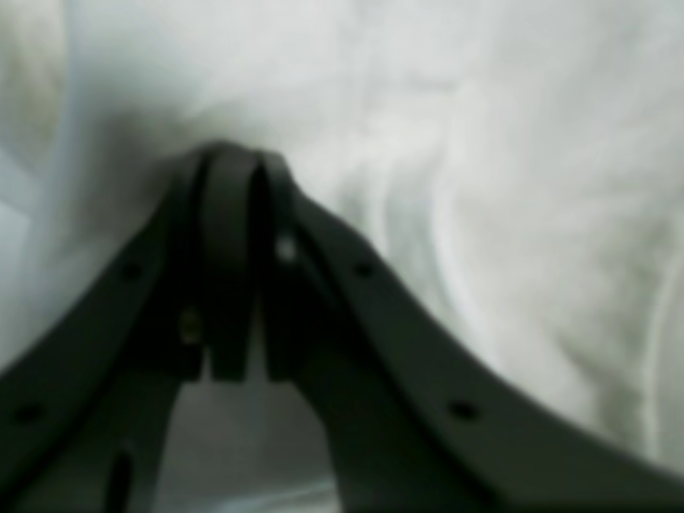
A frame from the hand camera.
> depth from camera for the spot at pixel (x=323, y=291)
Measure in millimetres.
85 mm
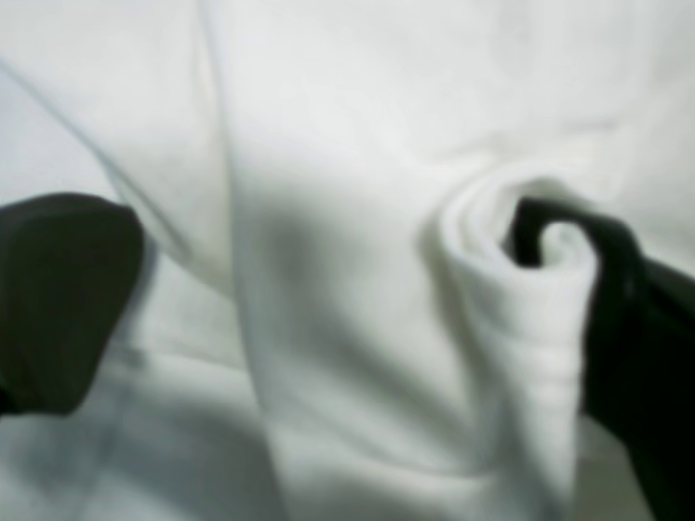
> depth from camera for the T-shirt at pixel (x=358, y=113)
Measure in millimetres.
129 mm
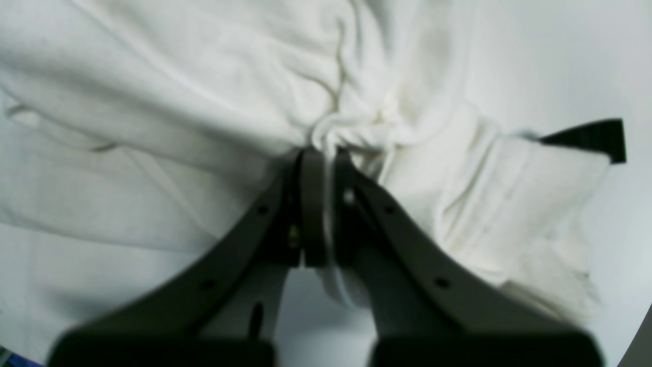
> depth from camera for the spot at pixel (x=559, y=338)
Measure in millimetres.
38 mm
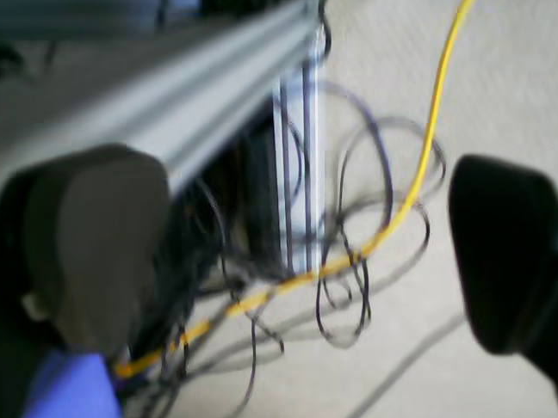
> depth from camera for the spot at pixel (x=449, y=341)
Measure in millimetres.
650 mm
